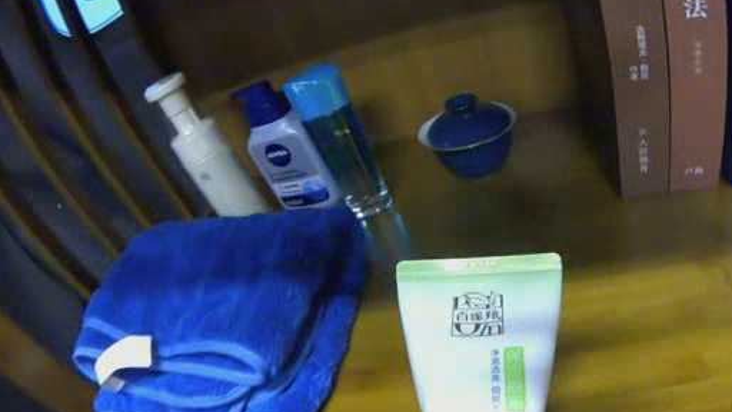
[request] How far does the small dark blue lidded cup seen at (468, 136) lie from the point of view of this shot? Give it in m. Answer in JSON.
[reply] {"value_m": 0.334}
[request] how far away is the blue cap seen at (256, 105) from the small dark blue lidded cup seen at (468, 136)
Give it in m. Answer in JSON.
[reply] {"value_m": 0.165}
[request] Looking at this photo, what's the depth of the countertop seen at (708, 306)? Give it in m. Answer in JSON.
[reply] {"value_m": 0.191}
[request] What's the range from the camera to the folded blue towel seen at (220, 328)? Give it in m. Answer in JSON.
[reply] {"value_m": 0.235}
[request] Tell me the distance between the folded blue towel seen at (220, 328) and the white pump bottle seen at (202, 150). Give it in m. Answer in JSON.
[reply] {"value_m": 0.183}
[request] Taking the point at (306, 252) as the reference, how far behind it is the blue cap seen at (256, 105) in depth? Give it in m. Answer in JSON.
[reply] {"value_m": 0.084}
